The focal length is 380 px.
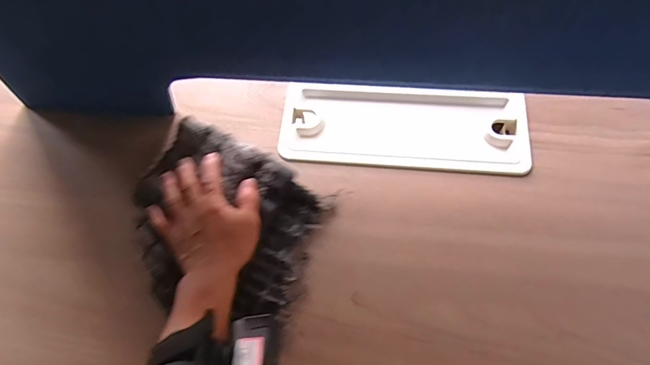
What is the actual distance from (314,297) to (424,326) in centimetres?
11.0

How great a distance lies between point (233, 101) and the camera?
472 millimetres

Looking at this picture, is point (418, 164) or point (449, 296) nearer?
point (449, 296)

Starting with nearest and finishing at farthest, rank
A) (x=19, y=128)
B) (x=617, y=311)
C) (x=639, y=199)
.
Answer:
(x=617, y=311) < (x=639, y=199) < (x=19, y=128)

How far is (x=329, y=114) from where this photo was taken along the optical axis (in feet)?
1.518

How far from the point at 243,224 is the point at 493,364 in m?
0.272

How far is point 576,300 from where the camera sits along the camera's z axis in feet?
1.190

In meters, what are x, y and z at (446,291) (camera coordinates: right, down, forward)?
(0.121, 0.109, 0.378)

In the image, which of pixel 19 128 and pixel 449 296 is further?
pixel 19 128

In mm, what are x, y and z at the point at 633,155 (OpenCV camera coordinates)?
(335, -29, 411)

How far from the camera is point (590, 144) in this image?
420 mm

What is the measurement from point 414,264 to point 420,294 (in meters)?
0.030

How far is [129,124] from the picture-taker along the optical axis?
0.492 m

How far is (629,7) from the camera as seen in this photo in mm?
263

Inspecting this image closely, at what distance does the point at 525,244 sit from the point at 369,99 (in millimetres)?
240

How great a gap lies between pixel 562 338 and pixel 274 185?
0.316 meters

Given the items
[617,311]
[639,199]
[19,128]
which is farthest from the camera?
[19,128]

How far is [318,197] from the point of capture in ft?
1.353

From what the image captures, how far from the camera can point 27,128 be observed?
480 mm

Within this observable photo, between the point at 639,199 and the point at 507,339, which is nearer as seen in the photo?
the point at 507,339

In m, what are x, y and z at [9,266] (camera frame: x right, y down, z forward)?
(-0.345, 0.091, 0.413)

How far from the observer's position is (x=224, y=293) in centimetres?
33.1

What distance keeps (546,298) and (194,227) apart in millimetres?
351
